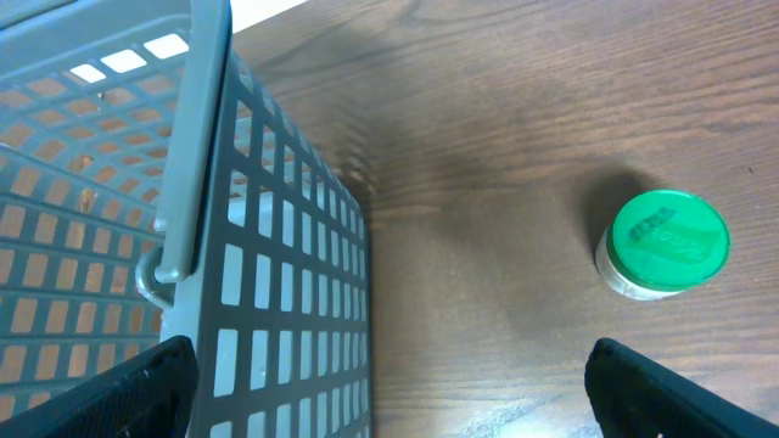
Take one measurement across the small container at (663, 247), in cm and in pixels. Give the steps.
Real size ≈ 6.4 cm
Edges: (637, 198), (684, 290)
Apparent size = √((684 - 637)² + (290 - 198)²) = 103 px
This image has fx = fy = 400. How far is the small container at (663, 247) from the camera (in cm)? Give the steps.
Distance from the camera = focal length · real size / apparent size = 400 · 6.4 / 103 = 24.9 cm
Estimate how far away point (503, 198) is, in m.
0.379
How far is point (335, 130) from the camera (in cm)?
46.6
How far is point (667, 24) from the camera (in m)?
0.374
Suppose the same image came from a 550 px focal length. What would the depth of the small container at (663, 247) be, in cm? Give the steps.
Distance from the camera = focal length · real size / apparent size = 550 · 6.4 / 103 = 34.2 cm
